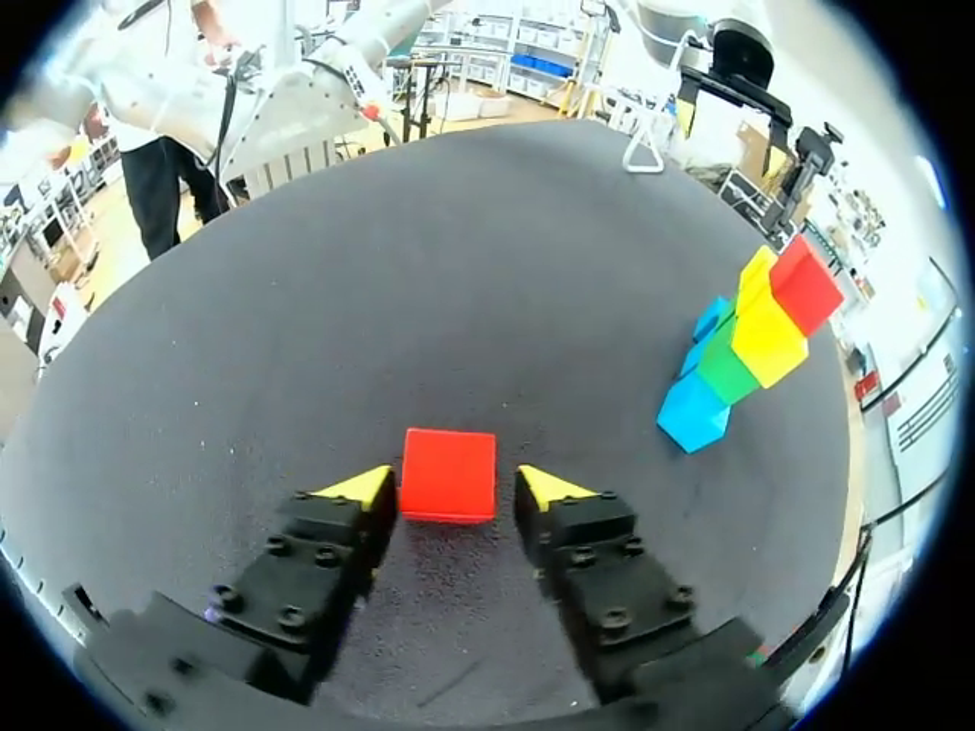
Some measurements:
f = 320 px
Pushing the red cube at (448, 465) in a straight line until it touches the blue cube at (692, 418): which way does the red cube at (448, 465) travel in the camera's view, right or left?
Right
If a laser pointer held at the blue cube at (692, 418) put its dot on the red cube at (448, 465), in which direction across the image was it shining, right or left?
Left
